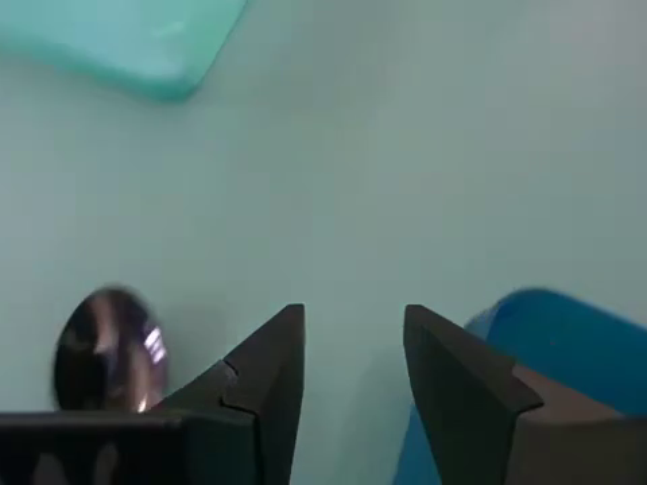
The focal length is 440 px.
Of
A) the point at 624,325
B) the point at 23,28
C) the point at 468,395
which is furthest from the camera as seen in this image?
the point at 23,28

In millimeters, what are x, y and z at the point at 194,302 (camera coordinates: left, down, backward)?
(52, 24, -174)

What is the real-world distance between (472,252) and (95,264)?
16.3cm

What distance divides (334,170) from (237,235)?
0.056m

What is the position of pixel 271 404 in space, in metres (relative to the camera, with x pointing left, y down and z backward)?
(0.008, 0.024, -0.065)

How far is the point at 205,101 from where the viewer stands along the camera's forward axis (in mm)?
215

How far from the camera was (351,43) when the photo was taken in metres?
0.245

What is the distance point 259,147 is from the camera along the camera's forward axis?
209mm

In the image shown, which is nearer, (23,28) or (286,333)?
(286,333)

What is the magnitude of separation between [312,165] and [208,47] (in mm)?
79

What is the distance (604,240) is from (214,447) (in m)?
0.228

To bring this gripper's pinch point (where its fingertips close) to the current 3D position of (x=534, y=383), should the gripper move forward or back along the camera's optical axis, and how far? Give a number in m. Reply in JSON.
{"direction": "back", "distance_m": 0.042}

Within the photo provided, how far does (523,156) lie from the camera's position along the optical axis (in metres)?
0.228

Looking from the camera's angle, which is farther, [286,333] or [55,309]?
[55,309]

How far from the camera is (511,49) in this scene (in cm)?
26.1

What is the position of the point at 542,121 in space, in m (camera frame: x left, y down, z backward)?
(-0.120, -0.066, -0.240)

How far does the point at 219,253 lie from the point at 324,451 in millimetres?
88

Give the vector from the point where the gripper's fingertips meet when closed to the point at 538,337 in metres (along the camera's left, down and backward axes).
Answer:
(-0.059, 0.010, -0.027)

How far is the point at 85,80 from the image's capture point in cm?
21.1

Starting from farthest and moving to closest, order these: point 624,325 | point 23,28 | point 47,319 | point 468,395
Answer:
point 23,28 → point 47,319 → point 624,325 → point 468,395

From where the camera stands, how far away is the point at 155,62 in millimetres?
198

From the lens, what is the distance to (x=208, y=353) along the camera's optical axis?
0.167 metres

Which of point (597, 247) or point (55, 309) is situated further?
point (597, 247)

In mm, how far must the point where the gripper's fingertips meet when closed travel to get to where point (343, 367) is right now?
68

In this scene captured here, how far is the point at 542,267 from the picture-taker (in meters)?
0.202

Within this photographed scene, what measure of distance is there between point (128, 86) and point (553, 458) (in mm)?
223

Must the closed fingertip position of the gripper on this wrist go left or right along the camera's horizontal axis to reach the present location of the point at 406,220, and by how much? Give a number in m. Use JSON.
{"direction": "right", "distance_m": 0.030}
